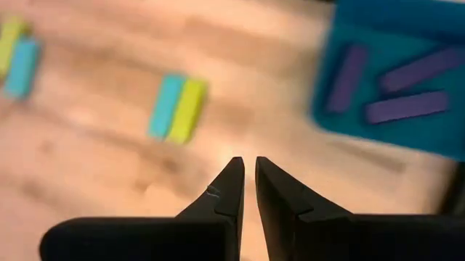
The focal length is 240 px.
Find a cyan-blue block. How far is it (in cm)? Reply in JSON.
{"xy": [173, 82], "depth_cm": 27.7}
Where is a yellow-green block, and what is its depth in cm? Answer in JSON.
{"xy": [194, 88], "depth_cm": 27.4}
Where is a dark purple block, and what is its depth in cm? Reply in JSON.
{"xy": [446, 59], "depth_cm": 23.6}
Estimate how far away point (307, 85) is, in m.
0.270
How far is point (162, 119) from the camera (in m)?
0.281
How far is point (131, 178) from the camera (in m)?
0.305
